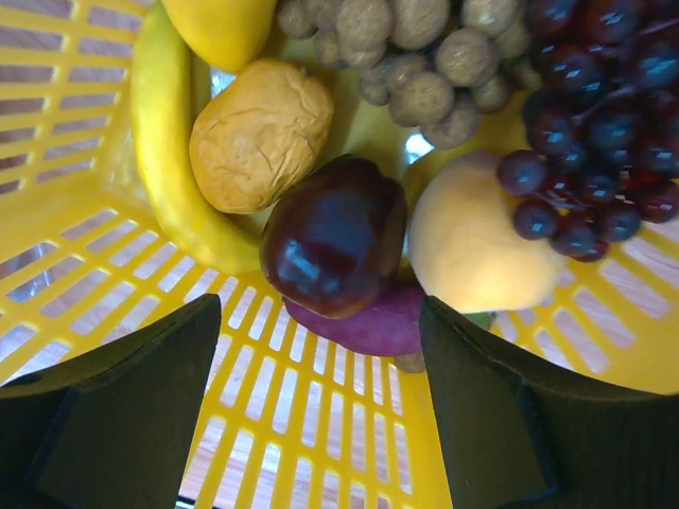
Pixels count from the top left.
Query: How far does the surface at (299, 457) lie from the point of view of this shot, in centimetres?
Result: The surface at (299, 457) sits about 19.6 centimetres away.
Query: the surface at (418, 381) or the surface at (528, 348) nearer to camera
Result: Going with the surface at (528, 348).
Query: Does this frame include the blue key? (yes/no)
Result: no
